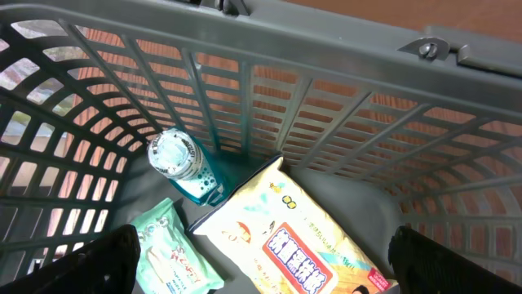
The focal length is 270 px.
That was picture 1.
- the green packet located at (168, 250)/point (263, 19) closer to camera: Point (263, 19).
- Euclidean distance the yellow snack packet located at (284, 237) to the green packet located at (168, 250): 133 mm.
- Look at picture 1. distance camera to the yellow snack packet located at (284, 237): 300 mm.
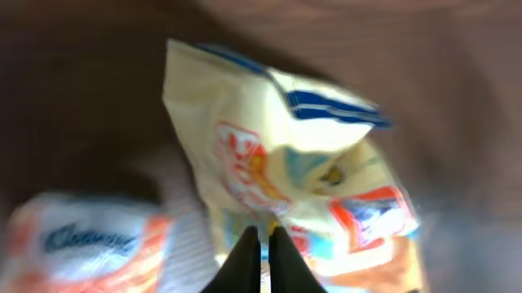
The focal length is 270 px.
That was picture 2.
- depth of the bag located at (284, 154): 131 mm.
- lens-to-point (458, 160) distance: 254 mm.
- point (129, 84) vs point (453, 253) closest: Point (129, 84).
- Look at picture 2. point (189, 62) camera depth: 125 mm.
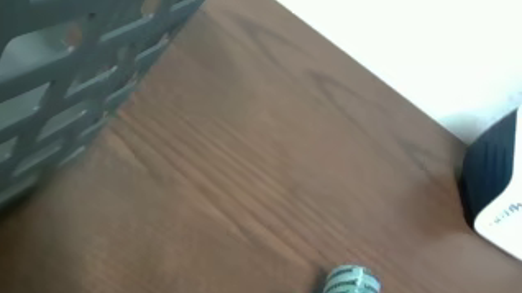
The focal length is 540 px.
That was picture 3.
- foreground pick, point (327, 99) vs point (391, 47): Point (327, 99).
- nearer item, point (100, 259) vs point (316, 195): Point (100, 259).
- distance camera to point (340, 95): 527 mm.
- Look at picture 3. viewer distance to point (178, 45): 413 mm.
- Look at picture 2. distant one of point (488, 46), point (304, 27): Point (488, 46).
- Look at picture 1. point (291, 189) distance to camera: 304 mm.
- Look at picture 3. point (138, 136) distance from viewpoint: 321 mm.
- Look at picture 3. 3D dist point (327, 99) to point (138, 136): 231 mm.
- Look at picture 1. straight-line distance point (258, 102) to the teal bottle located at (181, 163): 70 mm.
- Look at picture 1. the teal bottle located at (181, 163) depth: 176 mm.
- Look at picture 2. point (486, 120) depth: 275 mm.
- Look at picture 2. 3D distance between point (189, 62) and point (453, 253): 301 mm.
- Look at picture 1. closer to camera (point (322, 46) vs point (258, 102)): Point (322, 46).
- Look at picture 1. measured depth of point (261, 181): 302 mm.
